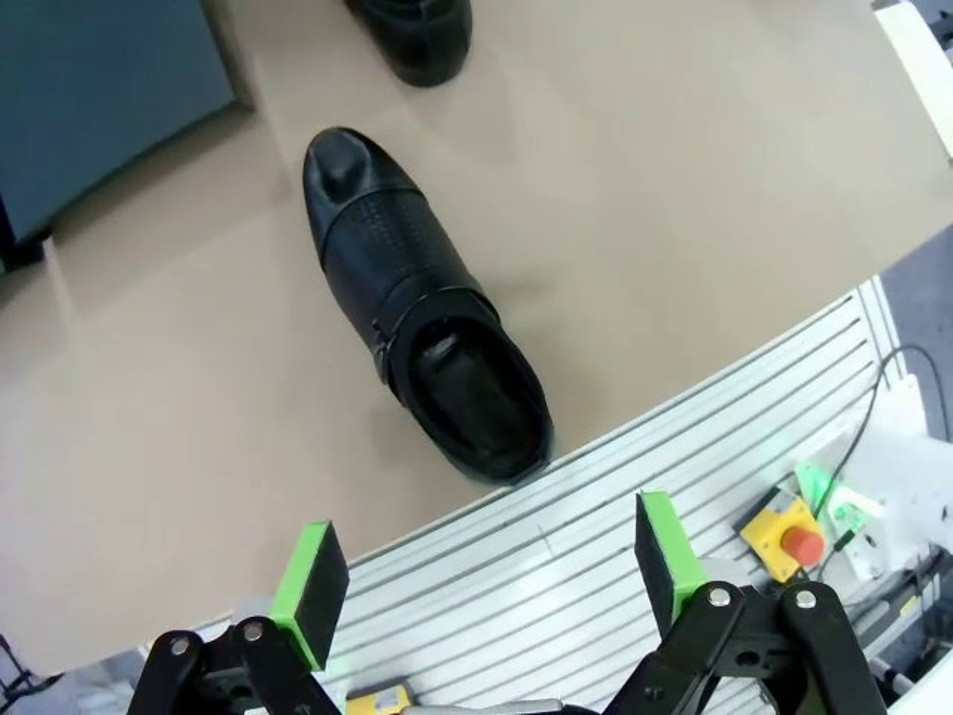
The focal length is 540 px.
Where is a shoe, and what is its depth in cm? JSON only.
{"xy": [422, 313], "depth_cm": 29.4}
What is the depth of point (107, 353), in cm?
36.7
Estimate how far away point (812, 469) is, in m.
0.56
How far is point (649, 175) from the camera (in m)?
0.39
